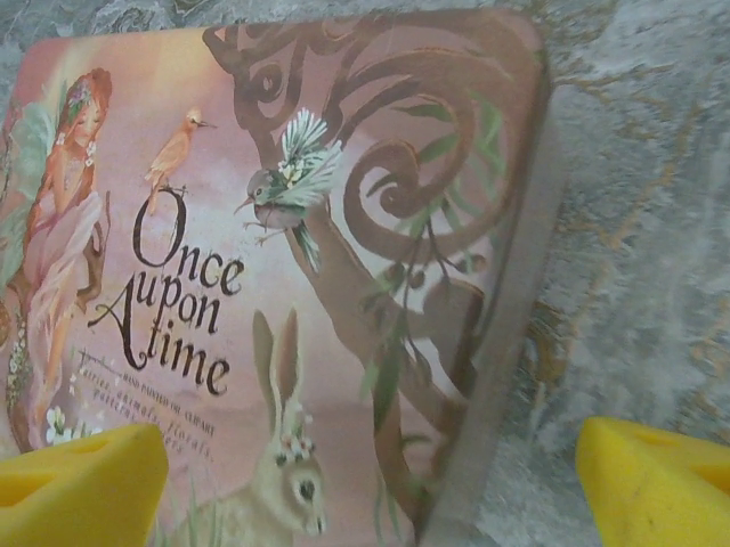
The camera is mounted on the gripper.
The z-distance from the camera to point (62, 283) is 17.1 cm.
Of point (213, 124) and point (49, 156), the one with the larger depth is point (49, 156).
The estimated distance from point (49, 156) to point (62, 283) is 5.8 cm.
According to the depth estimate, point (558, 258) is 16.6 cm from the camera.
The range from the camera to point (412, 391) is 9.7 cm.
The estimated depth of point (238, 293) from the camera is 12.5 cm.
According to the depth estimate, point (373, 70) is 11.3 cm from the camera.
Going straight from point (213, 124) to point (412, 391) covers 10.2 cm.
